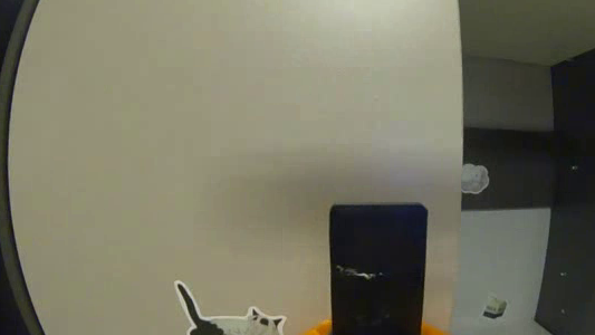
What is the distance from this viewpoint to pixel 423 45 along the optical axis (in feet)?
0.444

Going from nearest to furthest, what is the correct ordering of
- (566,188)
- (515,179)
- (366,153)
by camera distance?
(366,153)
(566,188)
(515,179)

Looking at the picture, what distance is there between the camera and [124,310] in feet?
0.515

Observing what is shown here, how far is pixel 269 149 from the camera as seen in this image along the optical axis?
14.4 cm

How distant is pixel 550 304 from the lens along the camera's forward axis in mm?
381

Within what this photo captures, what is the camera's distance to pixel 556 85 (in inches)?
14.85

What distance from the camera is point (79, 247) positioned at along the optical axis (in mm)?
158

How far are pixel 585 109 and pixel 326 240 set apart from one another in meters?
0.385

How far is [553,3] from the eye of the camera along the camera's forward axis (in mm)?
212

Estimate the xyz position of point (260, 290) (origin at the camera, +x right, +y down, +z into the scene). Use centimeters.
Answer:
(-1.8, 6.0, 14.7)

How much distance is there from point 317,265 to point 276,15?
0.401 ft

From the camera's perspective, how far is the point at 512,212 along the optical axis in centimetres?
41.9

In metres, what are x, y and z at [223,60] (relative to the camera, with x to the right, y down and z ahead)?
(-0.033, -0.051, 0.146)

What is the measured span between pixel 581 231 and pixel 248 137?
1.367 feet

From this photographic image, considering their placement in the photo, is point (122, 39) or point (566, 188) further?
point (566, 188)

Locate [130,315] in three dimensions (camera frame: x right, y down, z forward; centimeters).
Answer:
(-9.1, 8.4, 15.7)

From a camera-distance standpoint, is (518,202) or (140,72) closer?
(140,72)

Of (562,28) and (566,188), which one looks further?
(566,188)

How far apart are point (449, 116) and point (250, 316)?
13.2 cm

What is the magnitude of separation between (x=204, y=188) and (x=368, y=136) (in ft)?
0.237

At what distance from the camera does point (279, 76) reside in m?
0.143

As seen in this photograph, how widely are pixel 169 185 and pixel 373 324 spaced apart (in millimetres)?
104

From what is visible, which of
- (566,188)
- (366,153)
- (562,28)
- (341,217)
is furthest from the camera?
(566,188)
